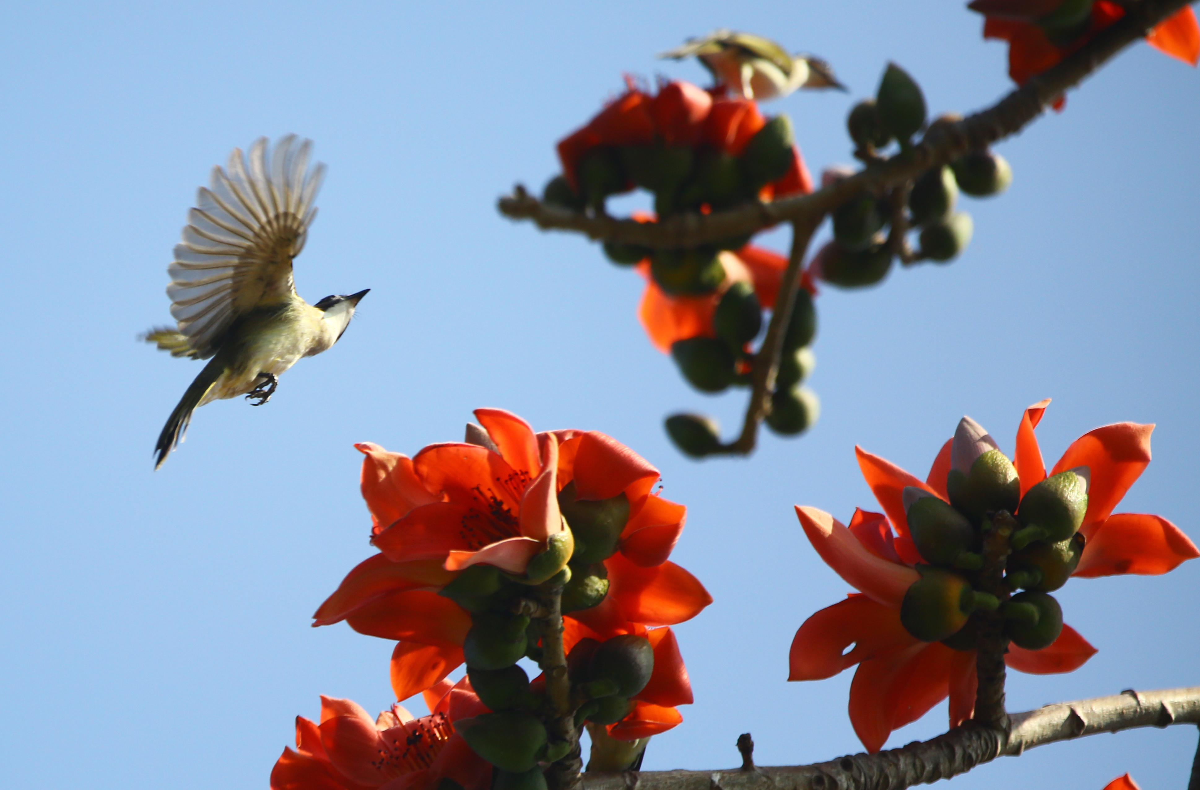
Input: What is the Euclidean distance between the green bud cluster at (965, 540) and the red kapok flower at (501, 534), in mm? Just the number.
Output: 150
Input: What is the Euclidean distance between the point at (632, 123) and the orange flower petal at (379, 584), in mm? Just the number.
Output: 168
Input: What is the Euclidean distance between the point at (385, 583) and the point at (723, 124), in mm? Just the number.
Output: 182
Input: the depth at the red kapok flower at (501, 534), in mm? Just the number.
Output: 522
